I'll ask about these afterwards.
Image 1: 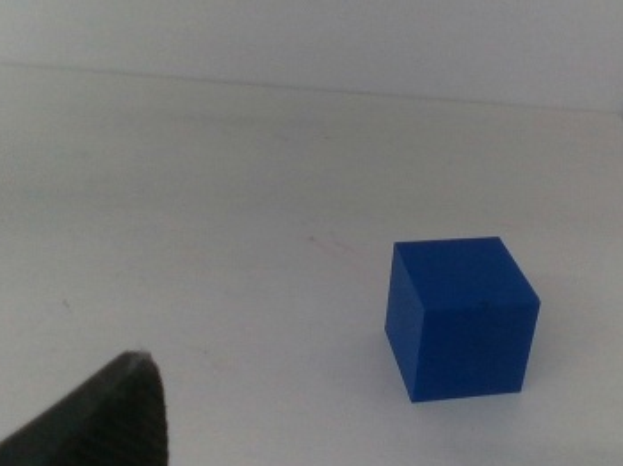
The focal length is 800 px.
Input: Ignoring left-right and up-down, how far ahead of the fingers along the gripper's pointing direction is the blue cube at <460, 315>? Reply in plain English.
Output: The blue cube at <460, 315>: 18.9 cm.
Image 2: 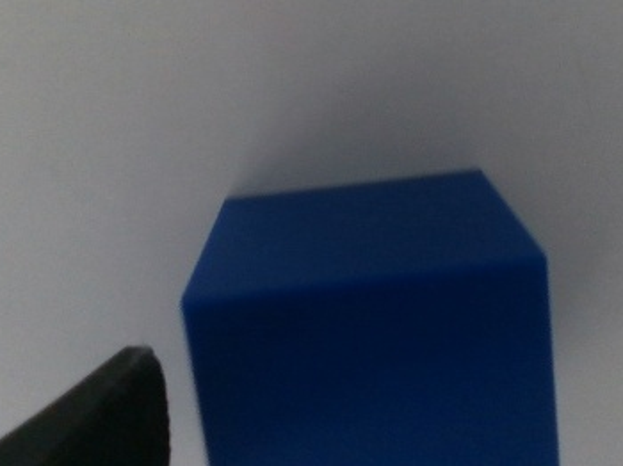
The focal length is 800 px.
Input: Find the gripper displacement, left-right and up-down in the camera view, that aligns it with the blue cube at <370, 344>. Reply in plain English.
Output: 0.7 cm to the left and 0.8 cm up should do it.
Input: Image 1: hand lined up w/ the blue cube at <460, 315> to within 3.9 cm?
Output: no
